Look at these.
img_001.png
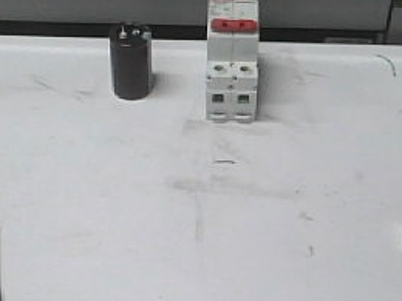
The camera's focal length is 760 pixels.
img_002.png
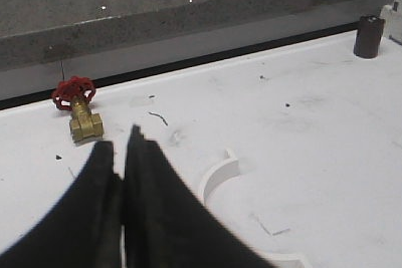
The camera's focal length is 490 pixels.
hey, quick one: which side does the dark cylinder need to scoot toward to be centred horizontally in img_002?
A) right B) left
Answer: B
